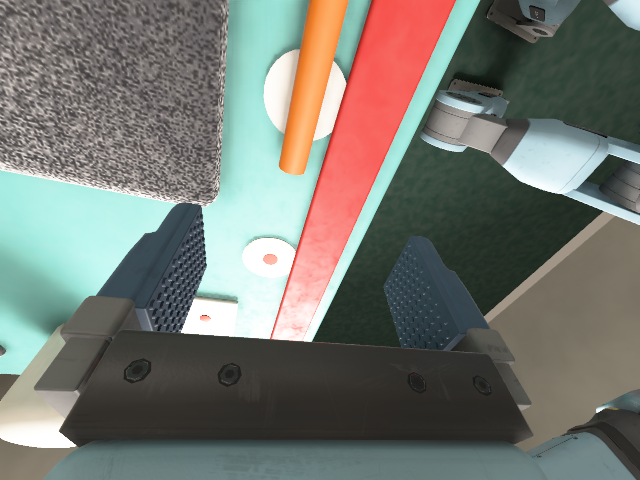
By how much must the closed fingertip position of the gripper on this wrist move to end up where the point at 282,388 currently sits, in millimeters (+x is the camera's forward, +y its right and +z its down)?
(-75, -1, 26)

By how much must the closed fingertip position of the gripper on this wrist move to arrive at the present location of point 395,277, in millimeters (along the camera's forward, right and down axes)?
(5, 45, 14)

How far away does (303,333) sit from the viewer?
70.4cm

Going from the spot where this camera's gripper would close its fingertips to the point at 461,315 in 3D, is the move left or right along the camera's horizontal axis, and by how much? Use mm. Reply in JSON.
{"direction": "right", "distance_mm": 56}

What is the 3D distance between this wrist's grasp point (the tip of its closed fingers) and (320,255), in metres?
0.393

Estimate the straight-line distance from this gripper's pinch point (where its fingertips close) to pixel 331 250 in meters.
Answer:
0.387

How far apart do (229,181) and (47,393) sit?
0.400 m

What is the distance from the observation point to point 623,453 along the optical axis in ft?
0.969

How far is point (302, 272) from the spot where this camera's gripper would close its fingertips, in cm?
42.7

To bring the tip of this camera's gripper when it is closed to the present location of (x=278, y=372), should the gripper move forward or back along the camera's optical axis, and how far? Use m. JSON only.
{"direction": "back", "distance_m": 0.072}

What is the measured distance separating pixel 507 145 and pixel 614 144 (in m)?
0.187

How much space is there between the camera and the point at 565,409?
1.607m

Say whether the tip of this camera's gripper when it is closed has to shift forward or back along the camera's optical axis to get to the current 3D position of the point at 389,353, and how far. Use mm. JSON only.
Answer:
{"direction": "back", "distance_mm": 63}

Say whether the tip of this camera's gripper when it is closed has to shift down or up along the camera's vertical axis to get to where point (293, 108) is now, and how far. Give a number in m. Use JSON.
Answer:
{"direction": "up", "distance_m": 0.168}

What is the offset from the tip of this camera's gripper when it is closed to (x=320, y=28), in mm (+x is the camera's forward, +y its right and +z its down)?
(145, 7, -225)

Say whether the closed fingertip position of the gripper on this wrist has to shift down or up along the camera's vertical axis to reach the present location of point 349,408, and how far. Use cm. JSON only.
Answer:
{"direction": "down", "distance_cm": 3.0}

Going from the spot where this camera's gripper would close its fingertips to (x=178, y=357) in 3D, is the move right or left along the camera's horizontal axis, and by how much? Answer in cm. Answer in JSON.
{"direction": "left", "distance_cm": 2.3}

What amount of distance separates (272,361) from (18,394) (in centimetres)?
77.5

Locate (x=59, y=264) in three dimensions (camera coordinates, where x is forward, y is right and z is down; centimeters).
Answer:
(51.8, -50.7, 4.8)

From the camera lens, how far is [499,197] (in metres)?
1.414
